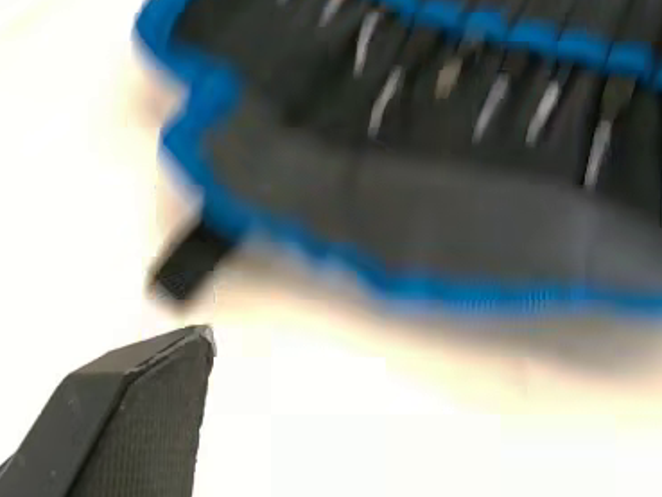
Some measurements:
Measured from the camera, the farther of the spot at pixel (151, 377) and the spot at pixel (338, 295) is the spot at pixel (338, 295).
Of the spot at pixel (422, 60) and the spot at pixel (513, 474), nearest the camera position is the spot at pixel (513, 474).
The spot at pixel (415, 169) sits 22.7 centimeters from the camera.
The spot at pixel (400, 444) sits 17.7 centimeters from the camera.
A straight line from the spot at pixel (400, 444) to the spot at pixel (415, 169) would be 9.0 centimeters long.
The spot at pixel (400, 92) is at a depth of 25.5 centimeters.
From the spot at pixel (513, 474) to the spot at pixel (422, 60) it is 15.7 centimeters.
